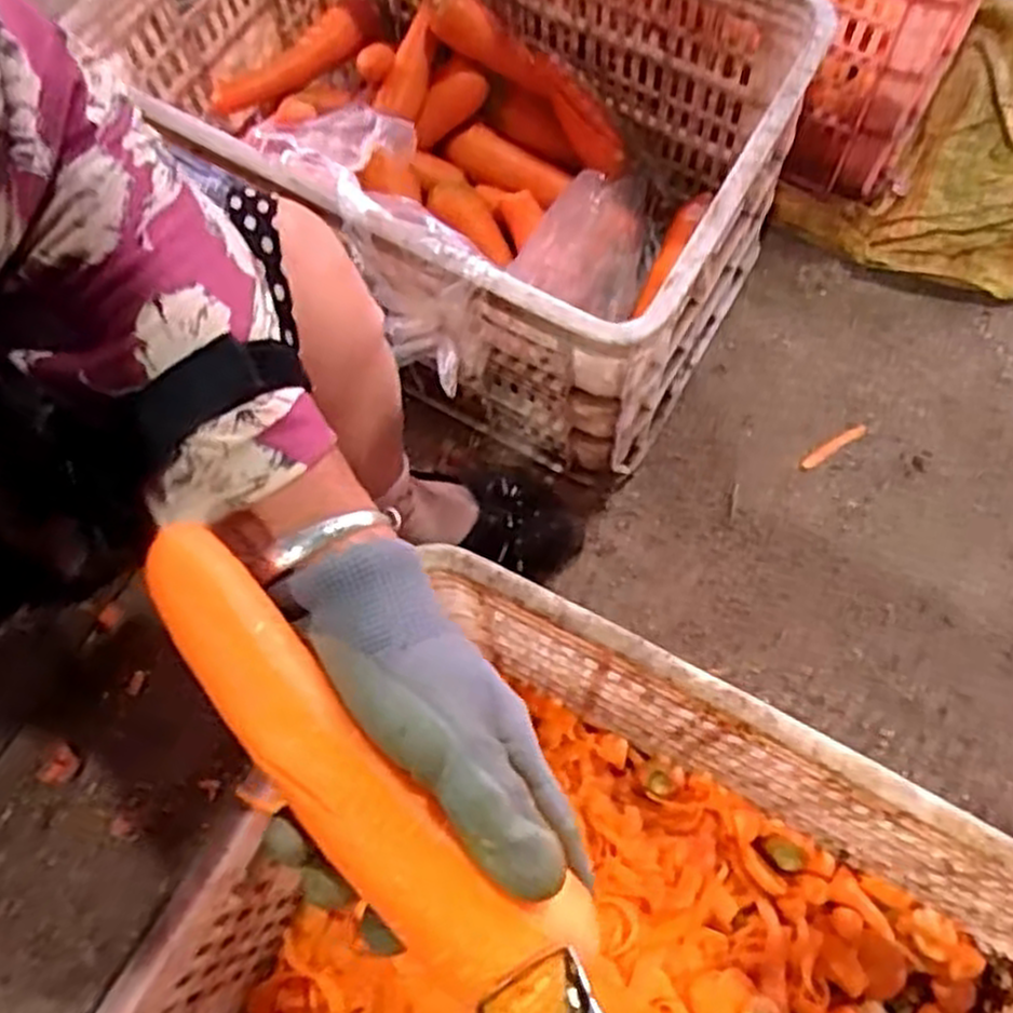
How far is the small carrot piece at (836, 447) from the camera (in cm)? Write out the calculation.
Opposite edges: (799, 469), (865, 425)
True size ≈ 7.6 cm
Apparent size = √((865 - 799)² + (469 - 425)²) = 79 px
Focal length ≈ 860 px
Distance from the camera = focal length · true size / apparent size = 860 · 7.6 / 79 = 82.7 cm
